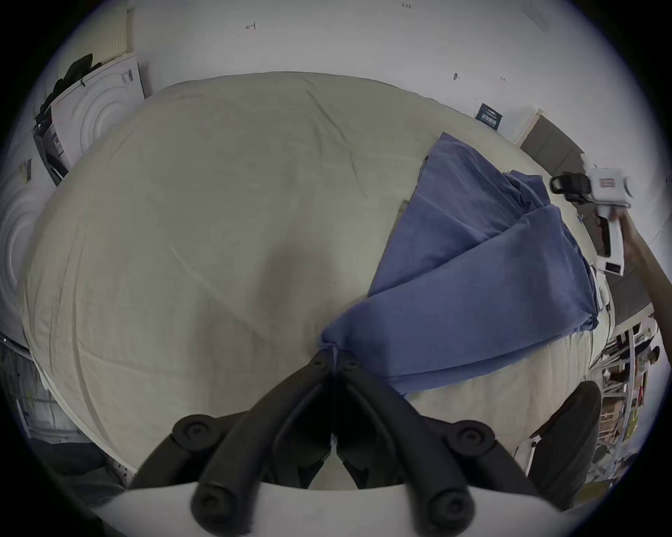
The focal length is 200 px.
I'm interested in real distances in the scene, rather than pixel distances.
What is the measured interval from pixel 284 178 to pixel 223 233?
0.245 feet

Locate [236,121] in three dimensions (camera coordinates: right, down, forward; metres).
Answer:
(-0.148, -0.221, 0.217)

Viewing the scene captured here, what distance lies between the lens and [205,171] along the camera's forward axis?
0.526 feet

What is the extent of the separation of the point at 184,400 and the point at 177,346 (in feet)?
0.12

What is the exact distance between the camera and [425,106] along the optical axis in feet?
1.51

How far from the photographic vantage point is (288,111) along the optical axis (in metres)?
0.24

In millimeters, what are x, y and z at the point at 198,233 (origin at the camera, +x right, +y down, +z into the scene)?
(-109, -29, 131)

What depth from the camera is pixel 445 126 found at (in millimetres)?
372

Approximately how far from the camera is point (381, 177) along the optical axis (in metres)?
0.19

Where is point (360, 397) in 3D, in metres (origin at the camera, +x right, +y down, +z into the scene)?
(0.009, 0.050, 0.067)

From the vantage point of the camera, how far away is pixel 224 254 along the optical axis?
129 mm

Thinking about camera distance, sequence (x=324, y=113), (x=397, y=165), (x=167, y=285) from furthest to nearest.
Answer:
(x=324, y=113) > (x=397, y=165) > (x=167, y=285)

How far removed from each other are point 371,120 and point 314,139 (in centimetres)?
14.3

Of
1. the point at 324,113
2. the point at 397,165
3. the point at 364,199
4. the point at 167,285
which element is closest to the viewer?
the point at 167,285

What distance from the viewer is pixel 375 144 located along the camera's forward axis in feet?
0.72

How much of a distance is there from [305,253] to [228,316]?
68 millimetres

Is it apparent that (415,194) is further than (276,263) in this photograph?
Yes

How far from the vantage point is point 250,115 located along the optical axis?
0.748 feet

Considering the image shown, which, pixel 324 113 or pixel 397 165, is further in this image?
pixel 324 113

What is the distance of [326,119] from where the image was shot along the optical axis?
0.788ft

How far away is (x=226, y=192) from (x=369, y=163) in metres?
0.15

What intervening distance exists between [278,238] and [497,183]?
344 millimetres
